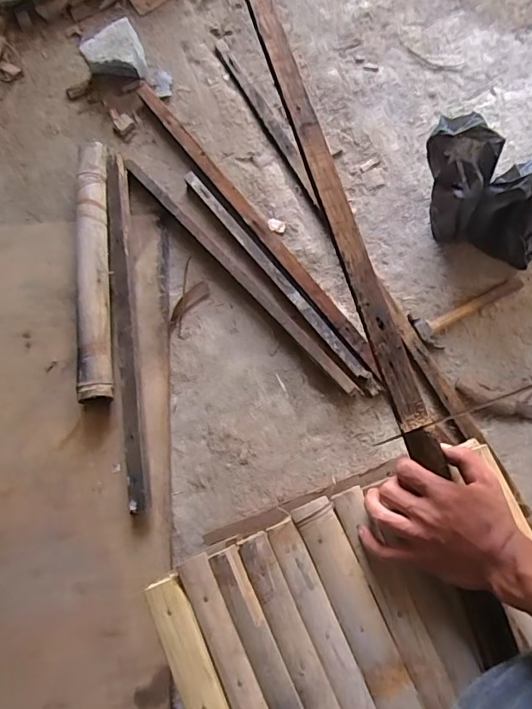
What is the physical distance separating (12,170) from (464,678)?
1246 mm

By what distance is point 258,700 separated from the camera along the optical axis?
0.43 metres

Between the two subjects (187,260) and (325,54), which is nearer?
(187,260)

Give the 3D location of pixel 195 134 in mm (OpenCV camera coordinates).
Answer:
(-156, -488, 1087)

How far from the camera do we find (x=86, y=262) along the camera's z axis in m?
0.95

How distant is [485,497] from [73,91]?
1215 mm

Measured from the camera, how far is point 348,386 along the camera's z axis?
880 millimetres

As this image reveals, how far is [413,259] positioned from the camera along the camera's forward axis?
101.8 centimetres

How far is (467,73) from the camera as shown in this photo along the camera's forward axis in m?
1.15

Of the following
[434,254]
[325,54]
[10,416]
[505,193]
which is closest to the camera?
[505,193]

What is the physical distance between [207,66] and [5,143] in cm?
49.7

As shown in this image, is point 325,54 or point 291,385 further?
point 325,54

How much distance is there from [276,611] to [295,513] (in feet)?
0.31

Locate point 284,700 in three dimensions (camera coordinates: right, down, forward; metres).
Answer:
(0.018, 0.324, 0.431)

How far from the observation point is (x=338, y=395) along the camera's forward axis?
0.91 m

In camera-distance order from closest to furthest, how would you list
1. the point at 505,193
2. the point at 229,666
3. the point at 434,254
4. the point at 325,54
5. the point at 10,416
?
the point at 229,666 → the point at 505,193 → the point at 10,416 → the point at 434,254 → the point at 325,54

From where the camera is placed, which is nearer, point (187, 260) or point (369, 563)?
point (369, 563)

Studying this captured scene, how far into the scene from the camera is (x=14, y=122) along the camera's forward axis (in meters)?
1.14

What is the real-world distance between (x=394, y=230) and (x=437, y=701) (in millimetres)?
868

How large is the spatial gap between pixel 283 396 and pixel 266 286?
0.22 m

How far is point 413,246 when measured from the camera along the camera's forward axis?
102.7cm

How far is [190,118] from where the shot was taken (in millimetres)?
1104

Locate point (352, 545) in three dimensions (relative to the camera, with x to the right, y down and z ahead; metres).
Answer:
(0.086, 0.189, 0.461)
